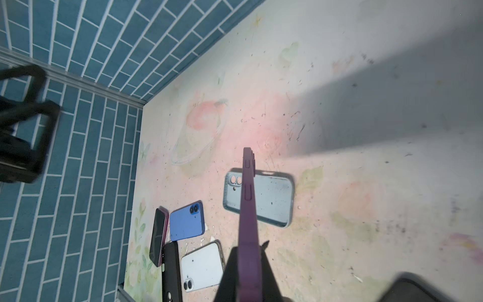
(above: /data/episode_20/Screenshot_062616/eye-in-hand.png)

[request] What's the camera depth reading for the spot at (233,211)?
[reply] Around 0.343 m
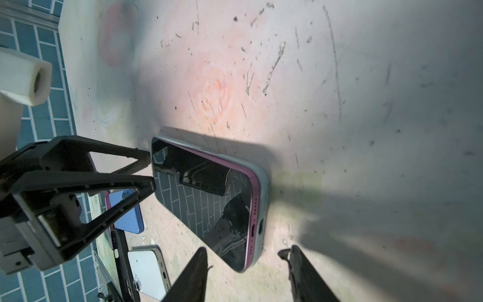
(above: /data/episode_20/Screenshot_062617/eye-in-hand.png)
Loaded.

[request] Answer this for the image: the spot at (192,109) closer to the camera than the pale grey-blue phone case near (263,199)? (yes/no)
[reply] No
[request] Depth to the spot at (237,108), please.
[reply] Around 0.122 m
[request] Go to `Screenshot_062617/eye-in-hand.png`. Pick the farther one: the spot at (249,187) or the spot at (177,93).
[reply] The spot at (177,93)
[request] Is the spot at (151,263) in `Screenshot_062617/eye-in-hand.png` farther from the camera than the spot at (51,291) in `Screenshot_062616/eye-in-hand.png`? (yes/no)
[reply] No
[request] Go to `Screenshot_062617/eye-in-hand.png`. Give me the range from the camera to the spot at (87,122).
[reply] Around 0.424 m
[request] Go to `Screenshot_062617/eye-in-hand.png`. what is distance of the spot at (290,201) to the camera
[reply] Around 0.106 m
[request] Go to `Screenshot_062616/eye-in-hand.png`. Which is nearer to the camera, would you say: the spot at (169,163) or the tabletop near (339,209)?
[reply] The tabletop near (339,209)
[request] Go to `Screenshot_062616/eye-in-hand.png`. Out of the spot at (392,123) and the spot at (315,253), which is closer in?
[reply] The spot at (392,123)
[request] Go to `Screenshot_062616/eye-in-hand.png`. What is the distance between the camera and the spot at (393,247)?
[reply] Around 0.188 m
